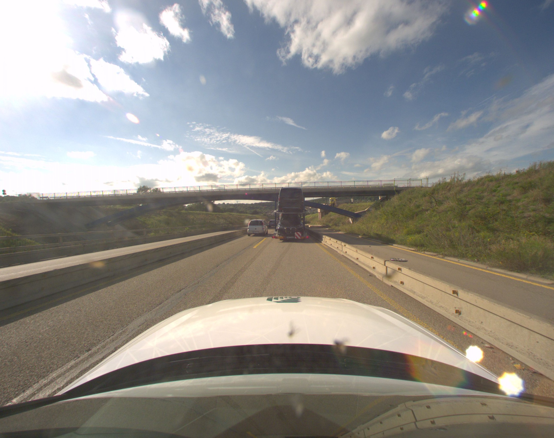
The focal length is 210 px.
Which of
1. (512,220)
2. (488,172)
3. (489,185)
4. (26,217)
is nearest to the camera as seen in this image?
(512,220)

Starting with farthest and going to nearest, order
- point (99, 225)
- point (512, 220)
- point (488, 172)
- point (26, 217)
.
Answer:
point (99, 225) → point (26, 217) → point (488, 172) → point (512, 220)

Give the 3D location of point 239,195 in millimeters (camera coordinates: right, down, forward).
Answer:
(-8463, -4485, 42414)

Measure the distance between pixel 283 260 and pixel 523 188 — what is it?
14.5 m

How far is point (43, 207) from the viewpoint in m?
43.6

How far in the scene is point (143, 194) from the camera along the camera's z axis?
44.0 meters

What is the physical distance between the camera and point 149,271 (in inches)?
245

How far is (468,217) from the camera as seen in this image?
34.7ft

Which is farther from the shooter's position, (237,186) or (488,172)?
(237,186)

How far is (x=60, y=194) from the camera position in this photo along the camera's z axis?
1637 inches

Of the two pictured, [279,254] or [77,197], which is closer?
[279,254]

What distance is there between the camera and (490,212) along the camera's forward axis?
36.4 ft

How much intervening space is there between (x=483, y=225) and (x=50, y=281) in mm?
16036

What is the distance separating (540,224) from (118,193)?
53906 mm

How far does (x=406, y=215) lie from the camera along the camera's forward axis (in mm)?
18169

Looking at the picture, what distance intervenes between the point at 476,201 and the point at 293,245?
11868mm

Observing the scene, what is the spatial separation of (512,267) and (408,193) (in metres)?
21.7

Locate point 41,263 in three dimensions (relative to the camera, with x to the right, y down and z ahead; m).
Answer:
(-10.39, 1.95, 9.00)

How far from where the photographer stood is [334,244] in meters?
10.3

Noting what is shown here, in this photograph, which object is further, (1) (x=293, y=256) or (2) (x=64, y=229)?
(2) (x=64, y=229)

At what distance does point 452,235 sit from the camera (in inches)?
338

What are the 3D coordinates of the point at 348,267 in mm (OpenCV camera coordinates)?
(2110, 1518, 6476)

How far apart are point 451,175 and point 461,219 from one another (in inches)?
353
